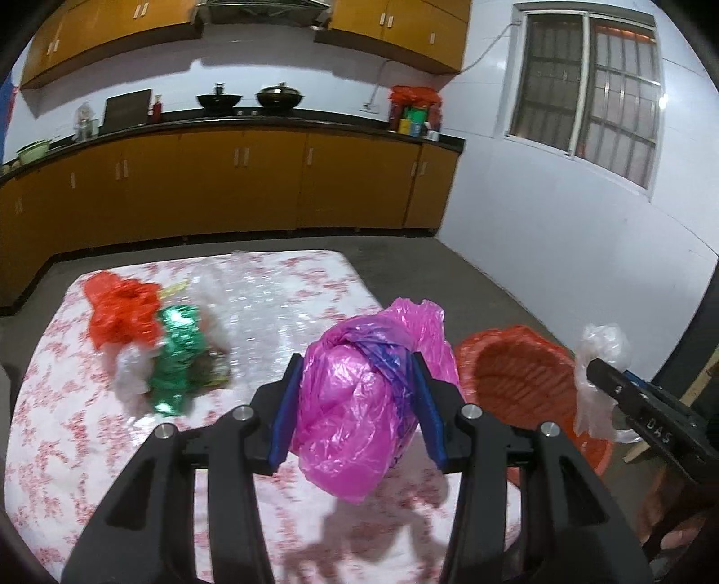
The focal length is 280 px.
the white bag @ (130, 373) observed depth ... 176 millimetres.
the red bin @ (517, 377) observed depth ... 418 millimetres.
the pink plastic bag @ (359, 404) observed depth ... 94 millimetres.
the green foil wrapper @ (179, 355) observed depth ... 210 millimetres.
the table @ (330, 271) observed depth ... 475 millimetres.
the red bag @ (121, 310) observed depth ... 187 millimetres.
